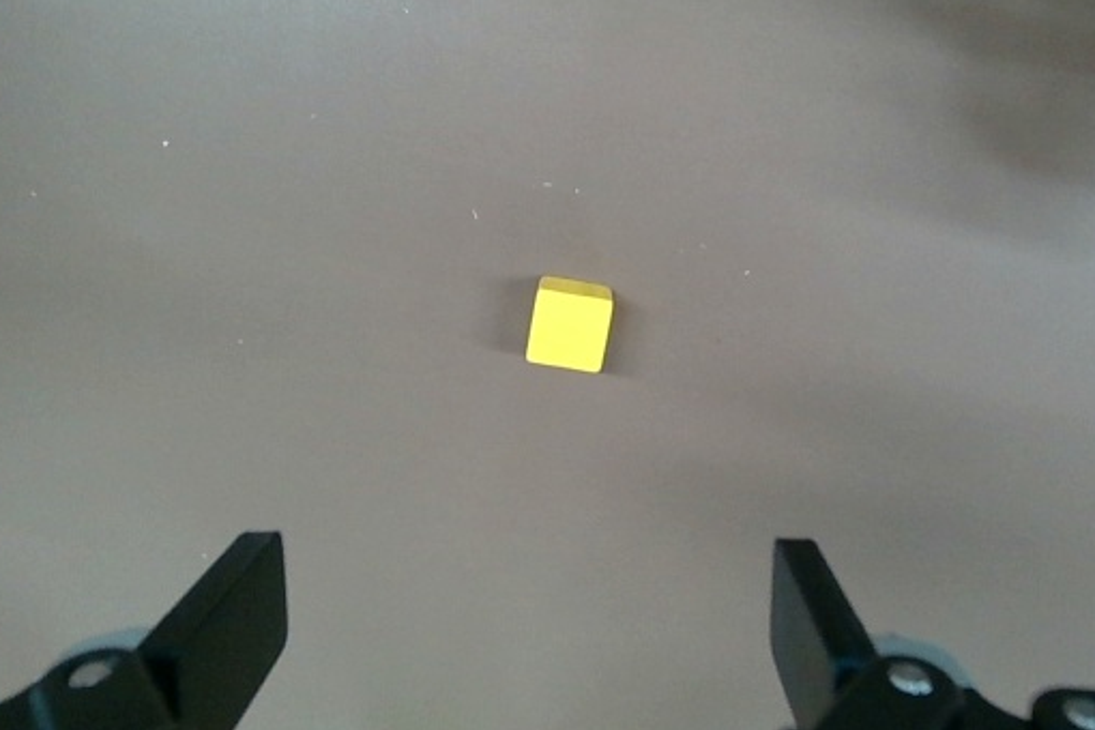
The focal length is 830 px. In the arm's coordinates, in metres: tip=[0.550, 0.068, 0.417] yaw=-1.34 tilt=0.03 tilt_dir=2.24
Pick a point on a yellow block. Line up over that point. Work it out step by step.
Yellow block: pixel (570, 329)
Going straight down, the gripper lands at: (584, 266)
Error right in the image: about -0.009 m
Error up in the image: about -0.034 m
Image right, in the arm's axes = (cos(yaw), sin(yaw)) = (cos(-1.34), sin(-1.34)) = (0.229, -0.973)
Image up, in the arm's axes = (-sin(yaw), cos(yaw)) = (0.973, 0.229)
Move = error right * image right + error up * image up = -0.009 * (0.229, -0.973) + (-0.034) * (0.973, 0.229) = (-0.035, 0.001) m
Goal = tip + move = (0.550, 0.068) + (-0.035, 0.001) = (0.515, 0.069) m
Distance to move = sqrt((-0.035)^2 + 0.001^2) = 0.035 m
Lined up before the move (within 0.02 m)? 0.035 >= 0.02, so no
